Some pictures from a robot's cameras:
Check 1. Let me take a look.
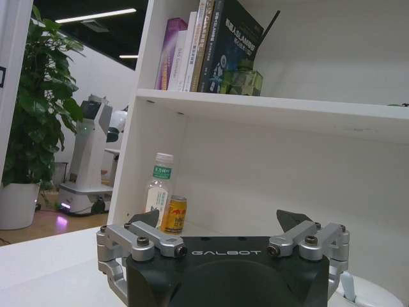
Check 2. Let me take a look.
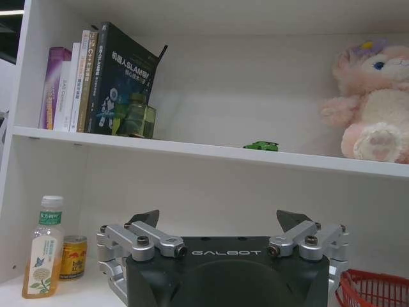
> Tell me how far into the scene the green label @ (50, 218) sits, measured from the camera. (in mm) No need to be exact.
528 mm.
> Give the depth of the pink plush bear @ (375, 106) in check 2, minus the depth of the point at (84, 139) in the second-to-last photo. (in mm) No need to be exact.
-2219 mm.
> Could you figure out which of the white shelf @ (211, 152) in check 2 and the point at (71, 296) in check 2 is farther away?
The point at (71, 296) in check 2.
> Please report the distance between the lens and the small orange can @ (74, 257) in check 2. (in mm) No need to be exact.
591 mm.
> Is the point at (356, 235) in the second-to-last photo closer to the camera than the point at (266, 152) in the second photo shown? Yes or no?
No.
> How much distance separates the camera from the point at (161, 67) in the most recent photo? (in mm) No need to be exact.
724 mm.
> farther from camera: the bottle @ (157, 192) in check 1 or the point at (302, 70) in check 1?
The point at (302, 70) in check 1.
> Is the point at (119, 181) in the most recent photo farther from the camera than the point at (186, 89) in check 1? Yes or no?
Yes.
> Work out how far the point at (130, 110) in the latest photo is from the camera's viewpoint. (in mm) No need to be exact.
599 mm.
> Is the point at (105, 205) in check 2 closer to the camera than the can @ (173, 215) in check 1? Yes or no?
No.
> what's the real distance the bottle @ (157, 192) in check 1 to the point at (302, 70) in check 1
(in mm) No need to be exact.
483 mm.
